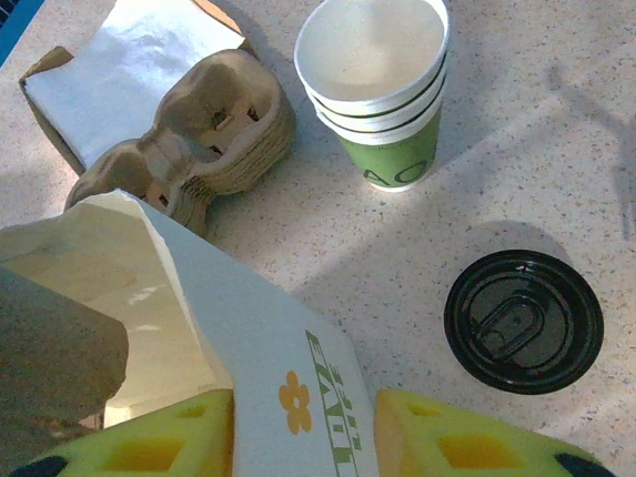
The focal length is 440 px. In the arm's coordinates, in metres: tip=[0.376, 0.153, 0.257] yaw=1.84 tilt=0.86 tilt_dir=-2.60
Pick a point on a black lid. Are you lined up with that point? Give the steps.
Black lid: pixel (523, 314)
Where the gripper would land if lowered straight down: (405, 412)
Gap right in the picture ≈ 0.084 m
Gap up in the picture ≈ 0.060 m
Picture right, in the arm's axes = (cos(yaw), sin(yaw)) = (cos(1.84), sin(1.84)) = (-0.266, 0.964)
Picture up, in the arm's axes = (-sin(yaw), cos(yaw)) = (-0.964, -0.266)
Move = gap right × picture right + gap up × picture up = 0.084 × (-0.266, 0.964) + 0.060 × (-0.964, -0.266) = (-0.080, 0.065) m
New position = tip + move = (0.376, 0.153) + (-0.080, 0.065) = (0.296, 0.218) m
Length of the move = √((-0.080)² + 0.065²) = 0.103 m
Lined up (within 0.02 m)? 0.103 ≥ 0.02, so no
